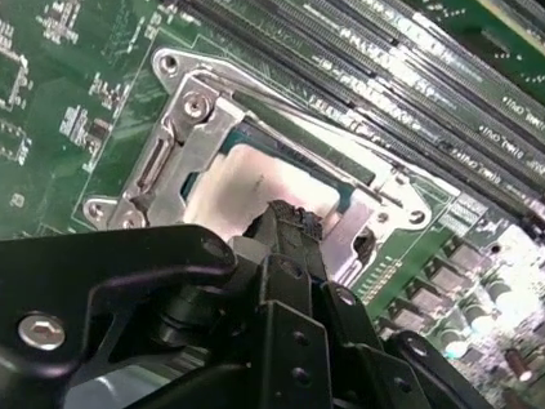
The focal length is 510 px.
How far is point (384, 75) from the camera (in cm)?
14.8
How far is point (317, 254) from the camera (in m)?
0.148
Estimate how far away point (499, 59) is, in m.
0.136
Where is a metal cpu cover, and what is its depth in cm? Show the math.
Position in the image: (199, 173)
Edges: (146, 141), (426, 203)
Apparent span = sqrt((426 - 146)**2 + (203 - 141)**2) = 287 px
Real span ~ 9.3 cm
Distance = focal length * real span / apparent span = 510 * 9.3 / 287 = 16.5 cm
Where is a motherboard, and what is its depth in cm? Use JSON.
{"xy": [460, 109], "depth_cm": 15.4}
